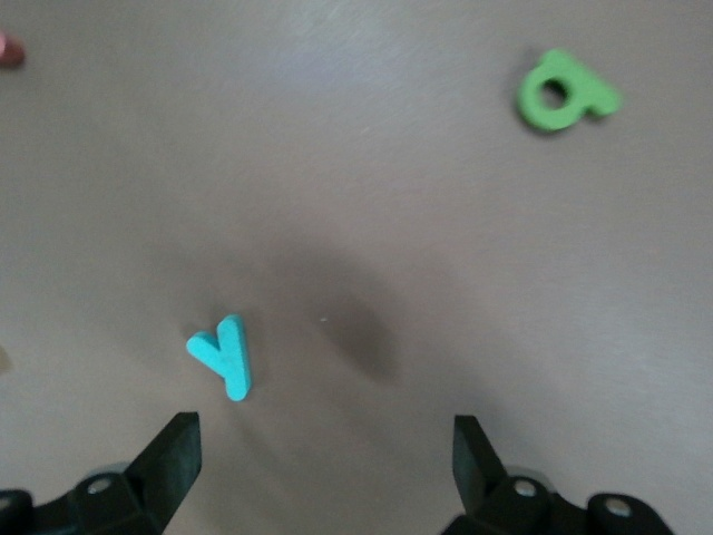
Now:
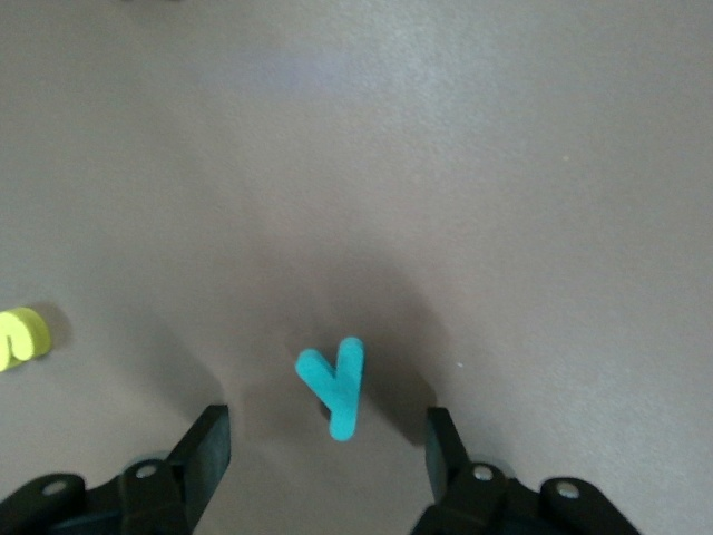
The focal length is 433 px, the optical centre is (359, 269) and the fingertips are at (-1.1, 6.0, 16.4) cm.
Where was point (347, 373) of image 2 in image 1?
[228, 345]
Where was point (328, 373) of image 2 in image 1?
[214, 348]
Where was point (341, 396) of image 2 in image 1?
[228, 364]
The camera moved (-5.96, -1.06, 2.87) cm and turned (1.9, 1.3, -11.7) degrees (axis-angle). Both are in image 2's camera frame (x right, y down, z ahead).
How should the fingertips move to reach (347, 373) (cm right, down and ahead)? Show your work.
In image 1: (228, 345)
Lens distortion: small
Corrected for the turn = (228, 345) rotated by (-1.9, -1.3, 11.7) degrees = (202, 331)
Disparity in x = 202 - 347 = -145 px
Pixels from centre = 202 - 359 = -157 px
Depth = (focal length * move right - pixels from centre * move ahead) / disparity = (433 * (-5.96) - (-157) * 2.87) / (-145) = (-2580.68 - (-450.59)) / (-145) = -2130.09 / (-145) = 14.7 cm
Right of the camera = (x - centre x) * depth / focal length = (347 - 359) * 14.7 / 433 = -0.4 cm
Down from the camera = (y - centre y) * depth / focal length = (373 - 269) * 14.7 / 433 = 3.5 cm
From the fingertips = (right, down, depth) - fingertips = (-0.4, 3.5, 14.7) - (-1.1, 6.0, 16.4) = (0.7, -2.5, -1.7) cm
Between the fingers? no
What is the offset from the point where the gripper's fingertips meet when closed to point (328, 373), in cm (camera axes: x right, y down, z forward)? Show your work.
In image 1: (214, 348)
Lens distortion: small
Corrected for the turn = (214, 348) rotated by (-1.9, -1.3, 11.7) degrees = (188, 331)
Disparity in x = 188 - 328 = -140 px
Pixels from centre = 188 - 359 = -171 px
Depth = (focal length * move right - pixels from centre * move ahead) / disparity = (433 * (-5.96) - (-171) * 2.87) / (-140) = (-2580.68 - (-490.77)) / (-140) = -2089.91 / (-140) = 14.9 cm
Right of the camera = (x - centre x) * depth / focal length = (328 - 359) * 14.9 / 433 = -1.1 cm
Down from the camera = (y - centre y) * depth / focal length = (373 - 269) * 14.9 / 433 = 3.6 cm
From the fingertips = (right, down, depth) - fingertips = (-1.1, 3.6, 14.9) - (-1.1, 6.0, 16.4) = (0.0, -2.4, -1.5) cm
Between the fingers? no
